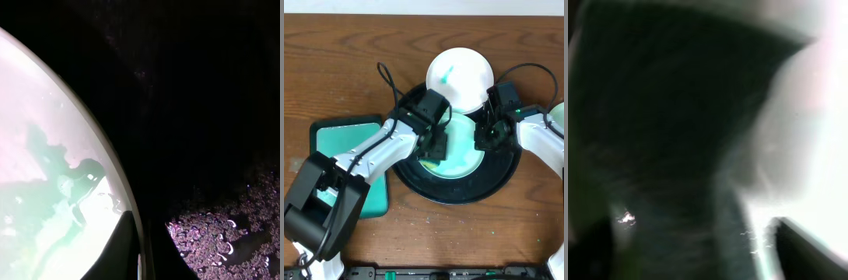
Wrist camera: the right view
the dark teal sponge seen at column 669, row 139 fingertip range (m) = 0.04
